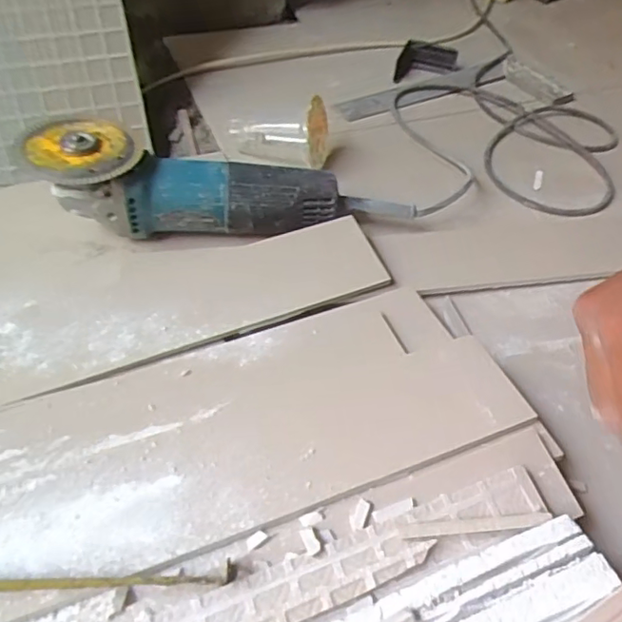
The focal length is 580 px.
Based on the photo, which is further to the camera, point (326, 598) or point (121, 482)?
point (121, 482)

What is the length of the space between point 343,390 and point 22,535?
20.7cm

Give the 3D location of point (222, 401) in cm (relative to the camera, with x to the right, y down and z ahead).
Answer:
(-5.9, 6.0, 38.6)

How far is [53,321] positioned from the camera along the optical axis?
0.436m

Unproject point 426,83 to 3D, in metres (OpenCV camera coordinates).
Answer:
(0.150, -0.295, 0.755)

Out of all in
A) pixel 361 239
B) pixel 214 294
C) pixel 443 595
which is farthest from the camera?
pixel 361 239

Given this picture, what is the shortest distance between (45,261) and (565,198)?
519 mm

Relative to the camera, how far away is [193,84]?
73.3 cm

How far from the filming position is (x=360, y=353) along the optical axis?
420mm

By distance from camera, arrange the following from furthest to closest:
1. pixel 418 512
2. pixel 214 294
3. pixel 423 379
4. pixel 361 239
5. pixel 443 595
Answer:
pixel 361 239
pixel 214 294
pixel 423 379
pixel 418 512
pixel 443 595

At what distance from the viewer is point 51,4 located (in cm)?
57.3

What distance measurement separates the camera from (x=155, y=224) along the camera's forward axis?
51.3cm

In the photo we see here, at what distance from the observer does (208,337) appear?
444 millimetres

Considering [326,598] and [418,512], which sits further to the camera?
[418,512]

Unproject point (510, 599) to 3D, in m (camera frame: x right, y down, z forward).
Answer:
(0.097, 0.140, 0.283)

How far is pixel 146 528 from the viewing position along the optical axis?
321mm

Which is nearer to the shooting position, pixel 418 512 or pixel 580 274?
pixel 418 512

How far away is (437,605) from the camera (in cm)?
27.8

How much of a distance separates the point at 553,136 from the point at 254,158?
0.357 metres

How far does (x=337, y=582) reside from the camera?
30.2cm

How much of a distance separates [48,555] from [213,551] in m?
0.086

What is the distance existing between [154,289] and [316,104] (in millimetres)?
267
